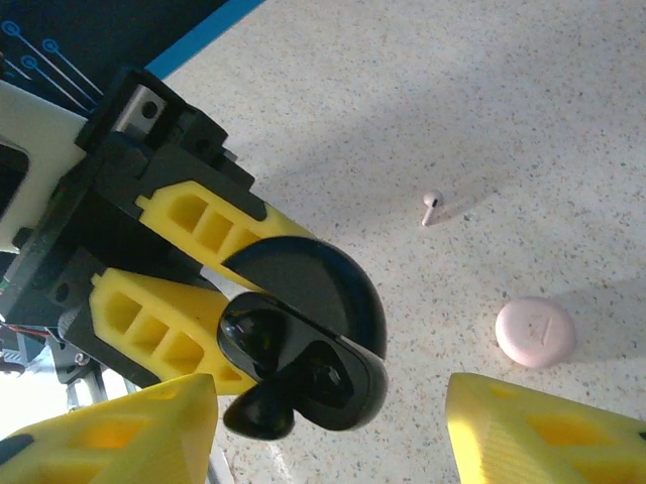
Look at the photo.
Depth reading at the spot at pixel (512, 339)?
26.8 centimeters

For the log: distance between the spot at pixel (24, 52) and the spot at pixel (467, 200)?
60.6 centimeters

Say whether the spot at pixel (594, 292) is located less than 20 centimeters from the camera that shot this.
No

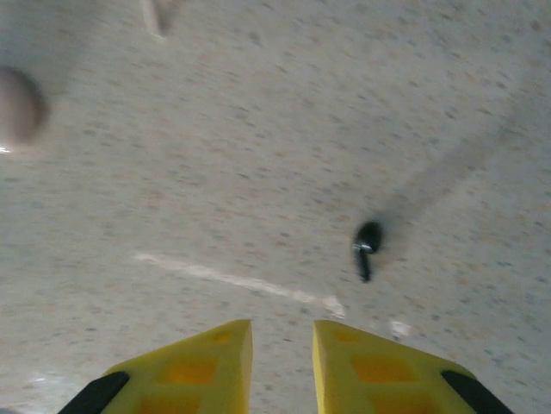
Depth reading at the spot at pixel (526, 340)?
16.2 centimeters

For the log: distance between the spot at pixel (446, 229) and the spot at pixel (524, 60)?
7.8 centimeters

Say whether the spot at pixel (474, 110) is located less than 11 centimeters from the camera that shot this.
No

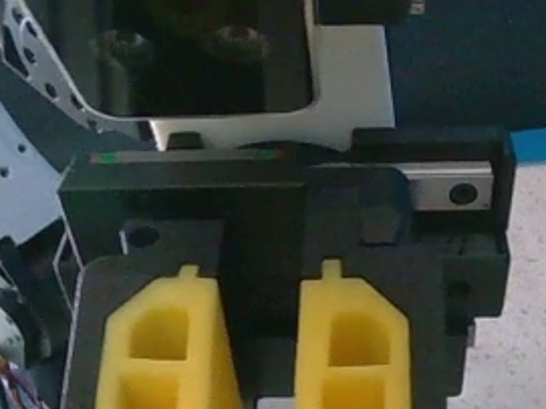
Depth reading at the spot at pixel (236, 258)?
16.7 centimeters

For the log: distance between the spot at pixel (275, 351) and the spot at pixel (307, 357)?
4.4 centimeters

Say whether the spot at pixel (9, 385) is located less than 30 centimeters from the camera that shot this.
No

